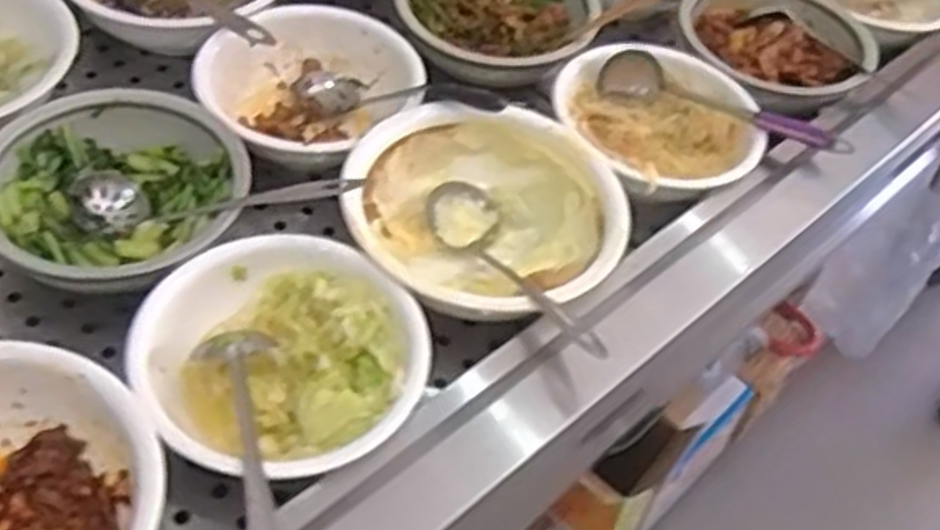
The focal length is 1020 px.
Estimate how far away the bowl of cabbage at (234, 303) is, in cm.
78.9
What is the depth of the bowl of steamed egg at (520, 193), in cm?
92.9
